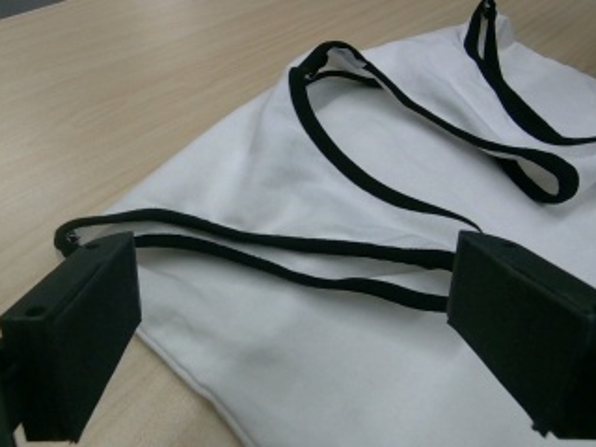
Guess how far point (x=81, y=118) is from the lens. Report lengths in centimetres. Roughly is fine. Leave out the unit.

23

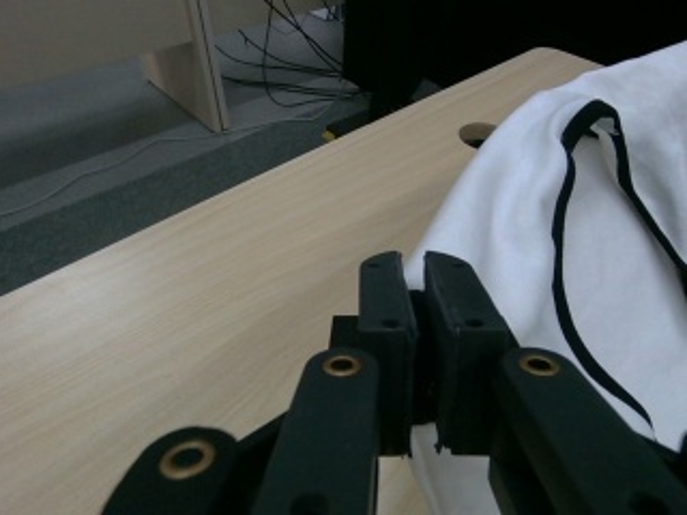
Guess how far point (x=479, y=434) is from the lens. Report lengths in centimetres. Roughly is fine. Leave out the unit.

8

